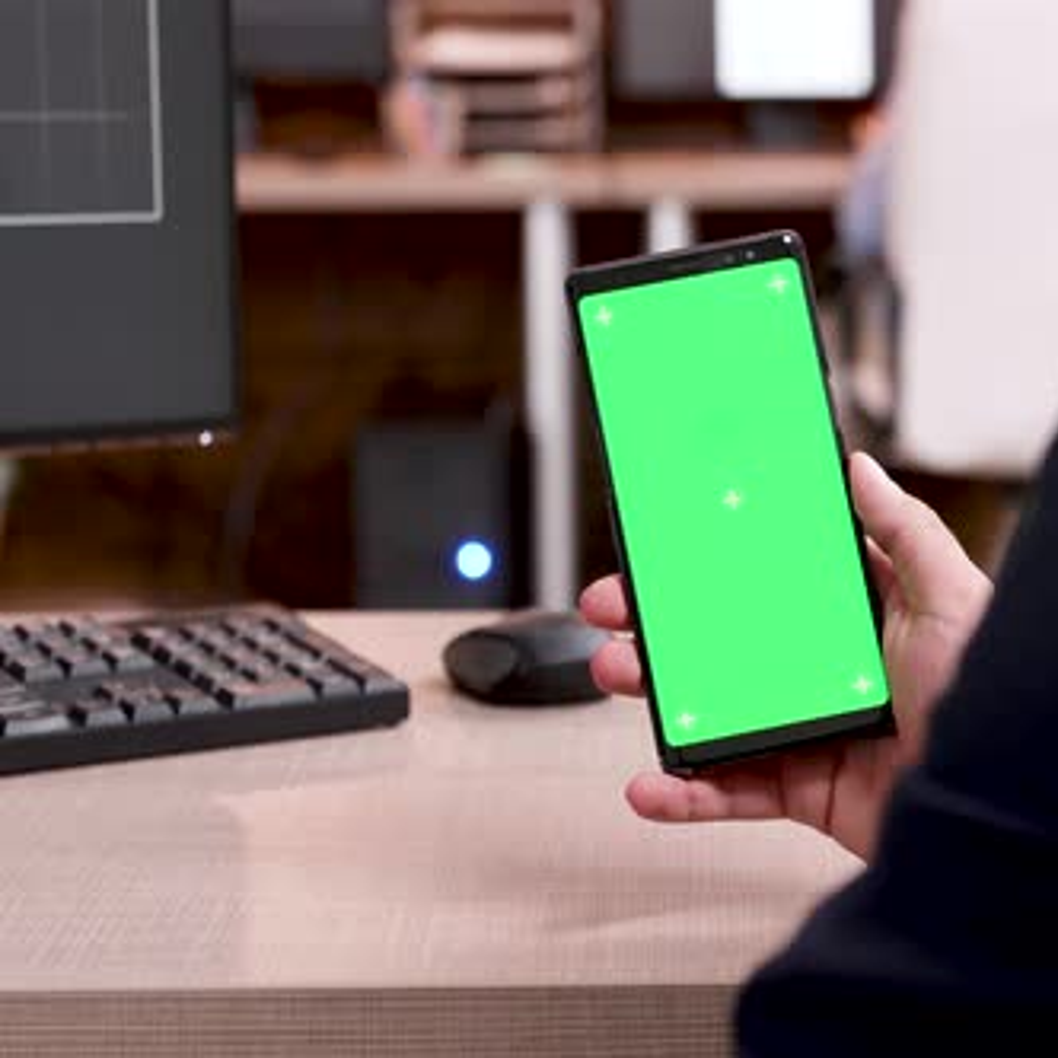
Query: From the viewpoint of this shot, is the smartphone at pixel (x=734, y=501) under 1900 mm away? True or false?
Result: true
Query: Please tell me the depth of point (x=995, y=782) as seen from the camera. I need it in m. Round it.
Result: 1.11
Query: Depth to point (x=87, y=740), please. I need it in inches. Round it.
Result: 56
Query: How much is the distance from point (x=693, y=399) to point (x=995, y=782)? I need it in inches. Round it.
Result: 12
